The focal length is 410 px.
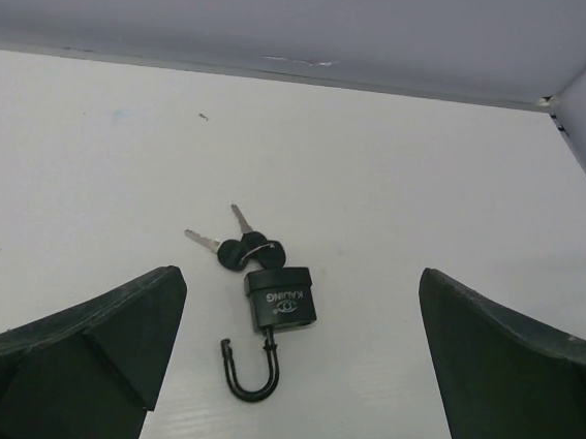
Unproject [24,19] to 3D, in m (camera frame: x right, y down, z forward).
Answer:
(-0.286, -0.213, 0.446)

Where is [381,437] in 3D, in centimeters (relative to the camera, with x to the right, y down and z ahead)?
(7.2, 17.8, 32.0)

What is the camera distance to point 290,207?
1.367 feet

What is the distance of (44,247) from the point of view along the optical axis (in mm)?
332

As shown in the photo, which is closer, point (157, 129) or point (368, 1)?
point (157, 129)

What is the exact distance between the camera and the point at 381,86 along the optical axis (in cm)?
58.6

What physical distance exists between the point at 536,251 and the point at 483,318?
18.26 inches

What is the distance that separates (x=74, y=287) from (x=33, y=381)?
27.8cm

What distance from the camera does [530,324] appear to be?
0.089 m

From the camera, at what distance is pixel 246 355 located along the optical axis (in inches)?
12.90

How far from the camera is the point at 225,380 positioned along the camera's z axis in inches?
12.30

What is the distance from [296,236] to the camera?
1.312ft

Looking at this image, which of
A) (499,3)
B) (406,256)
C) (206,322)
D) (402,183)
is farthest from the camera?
(499,3)

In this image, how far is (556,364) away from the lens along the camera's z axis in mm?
63

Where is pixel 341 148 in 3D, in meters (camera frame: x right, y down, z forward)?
(0.058, -0.084, 0.480)

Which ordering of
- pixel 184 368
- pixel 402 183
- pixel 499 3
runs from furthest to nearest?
pixel 499 3
pixel 402 183
pixel 184 368

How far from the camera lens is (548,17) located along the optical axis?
21.80 inches

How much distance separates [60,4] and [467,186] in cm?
50.8

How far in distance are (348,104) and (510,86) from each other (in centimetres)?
33.3

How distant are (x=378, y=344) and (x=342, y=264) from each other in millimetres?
82

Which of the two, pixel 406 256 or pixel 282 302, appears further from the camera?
pixel 406 256

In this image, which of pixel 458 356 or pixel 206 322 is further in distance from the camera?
pixel 206 322

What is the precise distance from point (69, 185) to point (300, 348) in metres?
0.248
